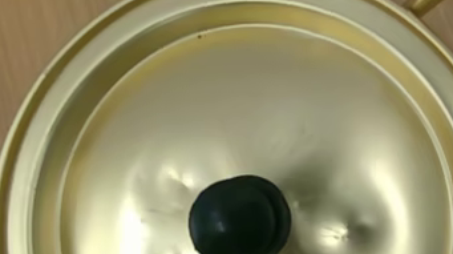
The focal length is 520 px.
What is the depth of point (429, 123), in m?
0.17
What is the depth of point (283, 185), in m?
0.16
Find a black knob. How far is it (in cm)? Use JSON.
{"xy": [239, 220], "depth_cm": 13.8}
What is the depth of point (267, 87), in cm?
17.3
